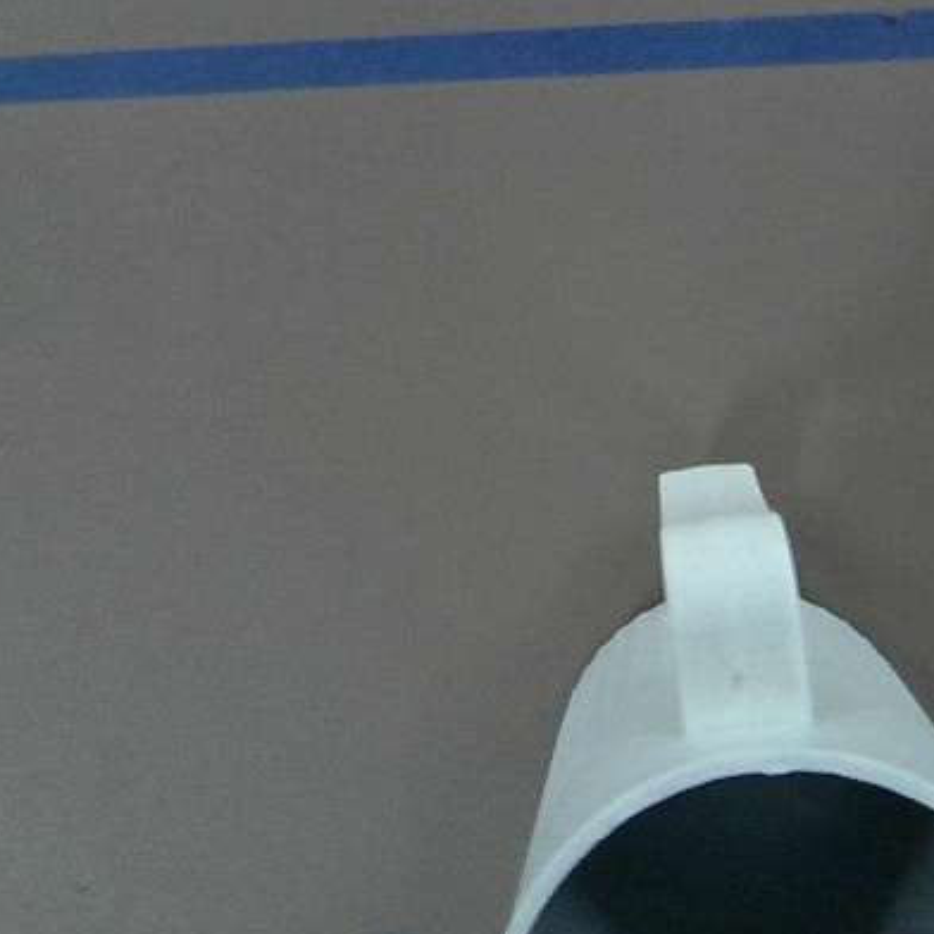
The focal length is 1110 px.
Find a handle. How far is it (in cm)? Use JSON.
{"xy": [727, 563], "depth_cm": 15.8}
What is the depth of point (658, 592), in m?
0.24
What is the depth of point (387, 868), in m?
0.25
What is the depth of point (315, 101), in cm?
23.6
